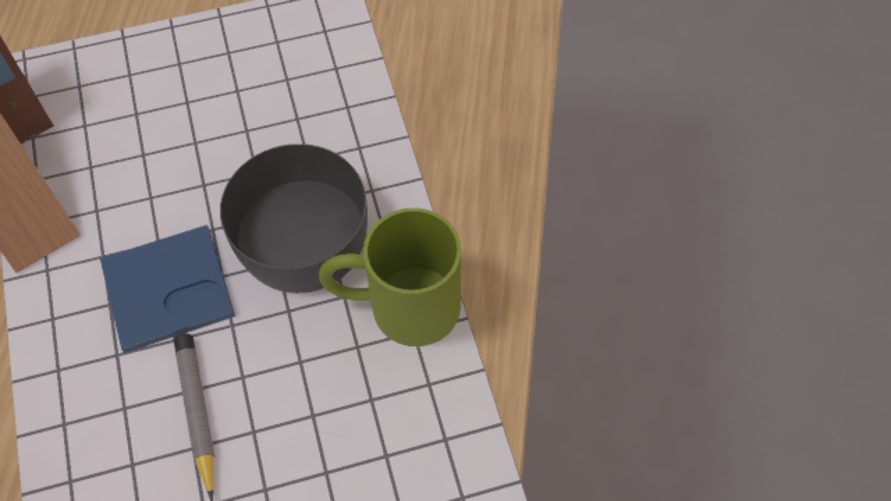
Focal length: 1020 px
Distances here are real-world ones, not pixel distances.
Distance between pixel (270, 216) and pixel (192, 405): 175 millimeters
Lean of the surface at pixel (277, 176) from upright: 9°
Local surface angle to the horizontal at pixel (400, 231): 90°
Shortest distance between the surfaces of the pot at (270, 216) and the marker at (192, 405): 66 millimeters
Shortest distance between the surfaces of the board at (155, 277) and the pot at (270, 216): 16 millimeters
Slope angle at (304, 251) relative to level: 0°
